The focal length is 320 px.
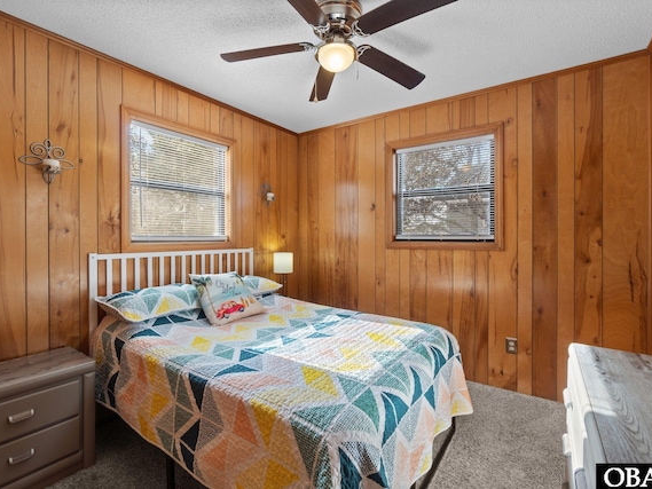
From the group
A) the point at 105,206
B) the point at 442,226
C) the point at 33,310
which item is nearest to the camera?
the point at 33,310

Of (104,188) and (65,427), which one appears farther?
(104,188)

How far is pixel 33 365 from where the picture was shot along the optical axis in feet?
5.79

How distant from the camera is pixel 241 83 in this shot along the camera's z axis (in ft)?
9.05

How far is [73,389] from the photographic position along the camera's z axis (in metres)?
1.77

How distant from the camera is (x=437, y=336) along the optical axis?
6.83 ft

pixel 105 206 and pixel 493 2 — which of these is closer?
pixel 493 2

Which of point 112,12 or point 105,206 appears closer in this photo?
point 112,12

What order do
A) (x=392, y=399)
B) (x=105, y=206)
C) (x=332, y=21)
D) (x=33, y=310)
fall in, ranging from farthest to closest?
(x=105, y=206) → (x=33, y=310) → (x=332, y=21) → (x=392, y=399)

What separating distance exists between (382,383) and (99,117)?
2.60m

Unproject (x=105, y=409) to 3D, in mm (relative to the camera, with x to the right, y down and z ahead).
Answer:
(-1588, 1188, 2273)

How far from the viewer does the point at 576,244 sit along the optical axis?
8.53ft

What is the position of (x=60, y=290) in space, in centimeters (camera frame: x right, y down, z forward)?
(-179, 31, 210)

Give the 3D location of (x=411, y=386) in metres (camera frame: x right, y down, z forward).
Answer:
(0.41, 0.68, 1.55)

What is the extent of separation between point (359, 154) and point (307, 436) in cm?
307

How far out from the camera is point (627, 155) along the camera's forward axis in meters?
2.44

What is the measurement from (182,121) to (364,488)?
9.72 ft

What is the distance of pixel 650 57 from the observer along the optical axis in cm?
237

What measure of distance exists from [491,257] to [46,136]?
3510mm

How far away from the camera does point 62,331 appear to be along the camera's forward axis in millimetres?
2115

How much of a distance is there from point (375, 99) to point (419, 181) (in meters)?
0.92

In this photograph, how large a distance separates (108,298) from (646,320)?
381 centimetres

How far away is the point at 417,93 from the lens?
298 centimetres
